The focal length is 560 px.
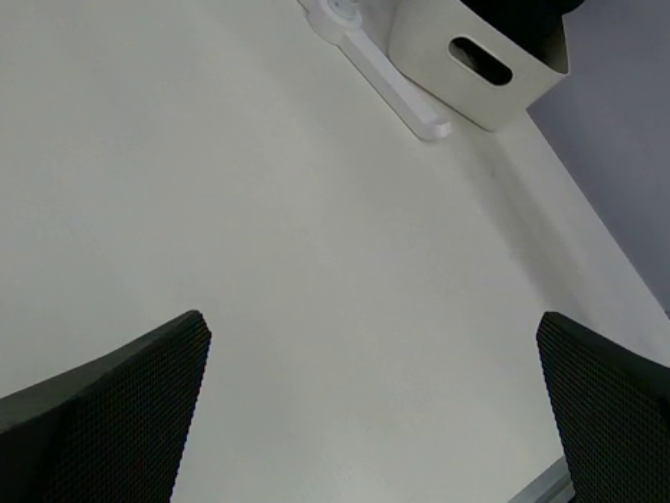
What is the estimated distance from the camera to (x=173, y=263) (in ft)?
1.271

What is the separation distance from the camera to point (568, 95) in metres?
0.837

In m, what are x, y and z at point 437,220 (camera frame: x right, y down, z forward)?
(0.104, -0.031, 0.558)

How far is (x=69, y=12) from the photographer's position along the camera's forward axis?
46.4cm

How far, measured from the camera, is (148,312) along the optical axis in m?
0.361

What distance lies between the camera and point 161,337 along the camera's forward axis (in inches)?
4.94

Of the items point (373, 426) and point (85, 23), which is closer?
point (373, 426)

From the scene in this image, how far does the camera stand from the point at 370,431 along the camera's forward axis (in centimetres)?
39.1

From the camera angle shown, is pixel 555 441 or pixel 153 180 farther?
pixel 555 441

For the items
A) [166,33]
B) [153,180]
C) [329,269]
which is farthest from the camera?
[166,33]

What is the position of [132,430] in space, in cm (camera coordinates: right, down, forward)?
(-3.8, 3.4, 10.9)

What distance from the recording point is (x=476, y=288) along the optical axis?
53.2cm

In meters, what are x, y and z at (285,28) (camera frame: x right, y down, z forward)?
(-0.052, -0.238, 0.603)

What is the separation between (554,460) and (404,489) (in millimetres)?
162

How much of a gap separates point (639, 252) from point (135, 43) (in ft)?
2.334

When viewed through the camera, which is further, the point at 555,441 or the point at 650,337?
the point at 650,337

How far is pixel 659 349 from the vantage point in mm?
641

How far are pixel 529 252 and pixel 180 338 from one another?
21.29 inches

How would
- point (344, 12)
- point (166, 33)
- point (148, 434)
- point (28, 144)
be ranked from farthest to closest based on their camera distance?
point (344, 12), point (166, 33), point (28, 144), point (148, 434)

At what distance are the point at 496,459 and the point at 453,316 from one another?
0.125 metres

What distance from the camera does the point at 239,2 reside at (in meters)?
0.586

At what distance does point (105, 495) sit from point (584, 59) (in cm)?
88.7

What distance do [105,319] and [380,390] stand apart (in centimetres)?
19.4
